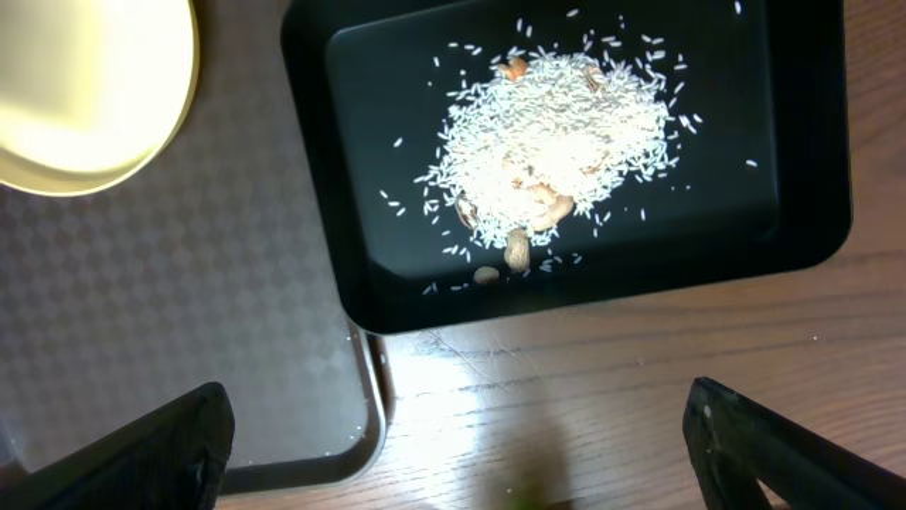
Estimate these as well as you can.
how much to nudge the hand left or right for the black tray at column 743, row 221
(in mm) Answer in JSON. Count left as positive. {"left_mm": -174}
What's the camera's distance to the black tray at column 743, row 221 in mm? Answer in JSON. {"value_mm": 272}
